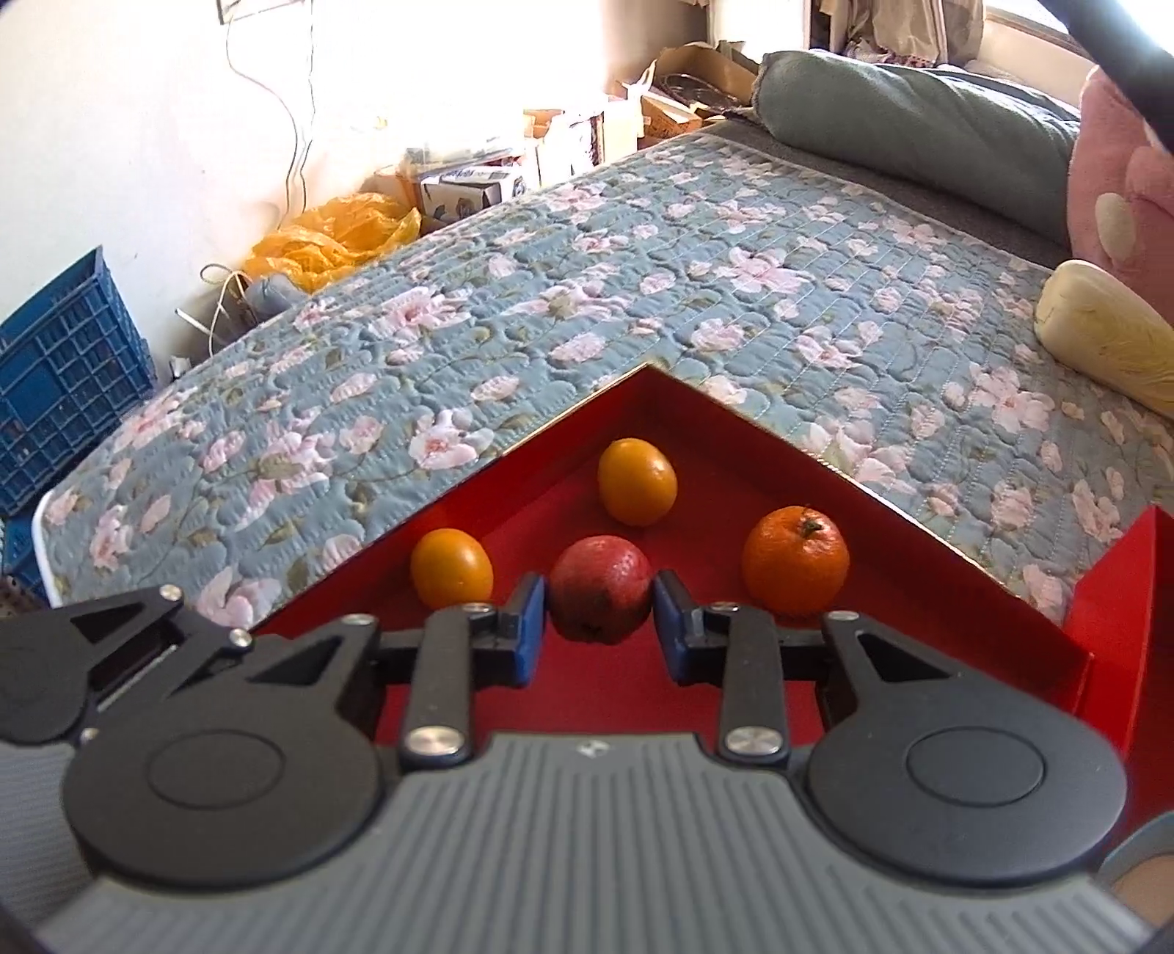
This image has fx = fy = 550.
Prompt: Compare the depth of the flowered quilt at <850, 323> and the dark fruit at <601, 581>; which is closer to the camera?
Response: dark fruit

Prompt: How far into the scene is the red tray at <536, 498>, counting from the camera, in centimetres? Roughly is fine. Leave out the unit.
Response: 24

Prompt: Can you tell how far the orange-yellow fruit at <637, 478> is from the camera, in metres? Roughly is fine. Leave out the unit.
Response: 0.22

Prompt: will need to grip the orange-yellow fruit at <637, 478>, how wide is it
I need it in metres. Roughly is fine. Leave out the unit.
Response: 0.03

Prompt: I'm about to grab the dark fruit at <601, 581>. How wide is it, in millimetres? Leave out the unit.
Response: 24

